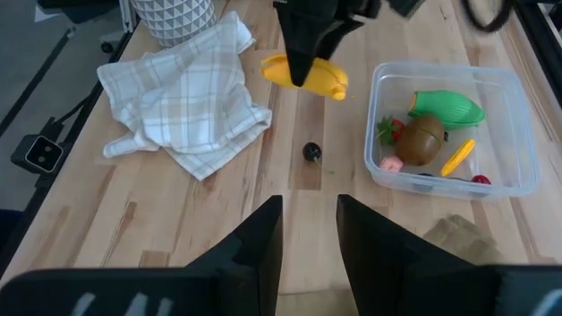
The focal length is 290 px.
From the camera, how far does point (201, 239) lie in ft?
1.198

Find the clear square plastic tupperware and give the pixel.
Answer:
(517,130)

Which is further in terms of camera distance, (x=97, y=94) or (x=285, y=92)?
(x=97, y=94)

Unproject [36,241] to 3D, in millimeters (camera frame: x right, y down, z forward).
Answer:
(-331, 112, 394)

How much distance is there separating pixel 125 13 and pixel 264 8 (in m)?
0.291

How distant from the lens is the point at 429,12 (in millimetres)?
512

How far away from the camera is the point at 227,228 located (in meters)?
0.368

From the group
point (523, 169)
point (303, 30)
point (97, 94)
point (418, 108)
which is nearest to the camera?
point (303, 30)

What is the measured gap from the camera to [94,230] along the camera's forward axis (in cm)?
39.1

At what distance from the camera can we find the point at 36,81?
187.1cm

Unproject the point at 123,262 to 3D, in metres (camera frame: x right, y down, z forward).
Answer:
(-0.196, 0.131, 0.364)

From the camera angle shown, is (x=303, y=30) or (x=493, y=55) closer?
(x=303, y=30)

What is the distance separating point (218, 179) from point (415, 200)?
257 millimetres

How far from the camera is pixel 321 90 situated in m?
0.283

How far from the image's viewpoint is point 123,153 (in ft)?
1.424

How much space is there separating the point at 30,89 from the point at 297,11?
2.271 meters

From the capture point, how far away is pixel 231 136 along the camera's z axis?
41.4 cm

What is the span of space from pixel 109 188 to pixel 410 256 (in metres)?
0.453
